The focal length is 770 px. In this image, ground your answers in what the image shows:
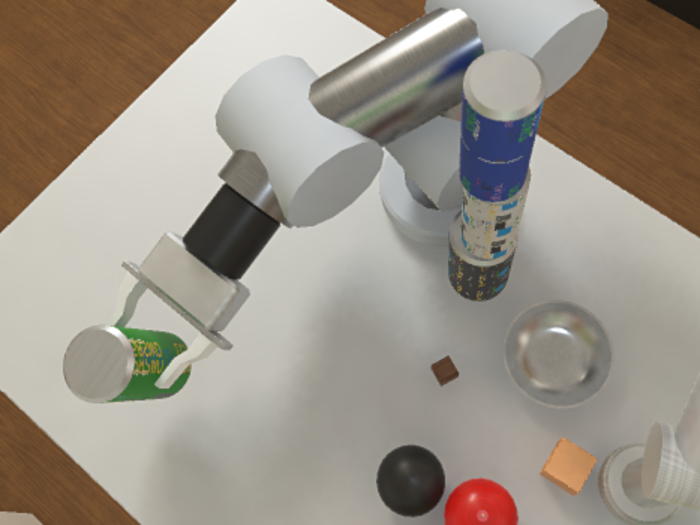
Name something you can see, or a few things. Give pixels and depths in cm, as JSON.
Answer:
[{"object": "can", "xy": [122, 363], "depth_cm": 66.5}]

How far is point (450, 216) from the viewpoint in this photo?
839mm

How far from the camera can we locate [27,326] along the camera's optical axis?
0.888 m

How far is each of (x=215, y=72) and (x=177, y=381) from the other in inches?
16.41

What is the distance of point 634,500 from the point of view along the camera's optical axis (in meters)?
0.706

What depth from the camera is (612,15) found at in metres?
1.707

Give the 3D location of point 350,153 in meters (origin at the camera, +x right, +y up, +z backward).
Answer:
(0.000, 0.094, -0.669)

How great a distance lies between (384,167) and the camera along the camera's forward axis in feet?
2.848

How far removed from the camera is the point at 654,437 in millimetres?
595

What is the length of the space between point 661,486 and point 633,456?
17.7 centimetres

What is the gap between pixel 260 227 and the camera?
27.57 inches

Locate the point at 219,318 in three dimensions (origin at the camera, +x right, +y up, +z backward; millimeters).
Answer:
(-116, -50, -702)

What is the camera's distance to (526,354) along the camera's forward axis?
81.0 cm
